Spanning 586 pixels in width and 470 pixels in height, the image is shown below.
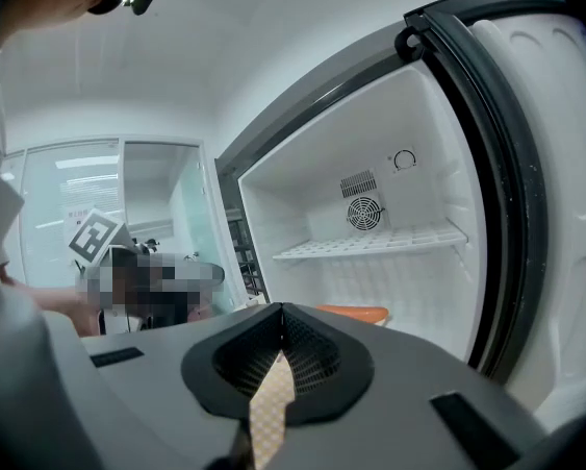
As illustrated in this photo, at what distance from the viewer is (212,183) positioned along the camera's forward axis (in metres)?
1.504

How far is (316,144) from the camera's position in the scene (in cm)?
21.3

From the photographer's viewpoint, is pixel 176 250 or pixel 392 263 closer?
pixel 392 263

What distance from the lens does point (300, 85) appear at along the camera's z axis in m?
0.827

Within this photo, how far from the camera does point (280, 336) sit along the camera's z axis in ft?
0.325

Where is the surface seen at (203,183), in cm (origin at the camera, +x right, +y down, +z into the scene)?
(-94.3, -54.0, 147.3)

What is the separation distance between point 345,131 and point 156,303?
0.314m

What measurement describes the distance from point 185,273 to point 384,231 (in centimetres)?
32.9

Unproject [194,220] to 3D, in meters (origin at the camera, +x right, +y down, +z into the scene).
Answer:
(-1.258, -0.183, 1.790)

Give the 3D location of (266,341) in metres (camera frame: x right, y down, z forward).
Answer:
(-0.015, 0.065, 0.086)

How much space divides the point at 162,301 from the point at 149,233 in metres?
2.707

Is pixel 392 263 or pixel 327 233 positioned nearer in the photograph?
pixel 392 263

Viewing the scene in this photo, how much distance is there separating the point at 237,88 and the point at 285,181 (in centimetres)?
166.4

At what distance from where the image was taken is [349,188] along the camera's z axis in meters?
0.334

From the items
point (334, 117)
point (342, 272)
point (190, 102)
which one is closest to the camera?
point (334, 117)

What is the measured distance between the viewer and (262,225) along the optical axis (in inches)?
12.76

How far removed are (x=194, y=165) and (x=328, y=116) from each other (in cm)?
195.2

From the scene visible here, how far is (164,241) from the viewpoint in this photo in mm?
2074

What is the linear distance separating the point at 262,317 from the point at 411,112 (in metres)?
0.276

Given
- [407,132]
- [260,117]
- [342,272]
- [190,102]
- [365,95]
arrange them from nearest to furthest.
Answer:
[365,95] → [407,132] → [342,272] → [260,117] → [190,102]

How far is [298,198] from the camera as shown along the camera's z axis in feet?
1.340

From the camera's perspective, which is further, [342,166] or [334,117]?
[342,166]

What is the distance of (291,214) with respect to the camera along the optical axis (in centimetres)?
38.7
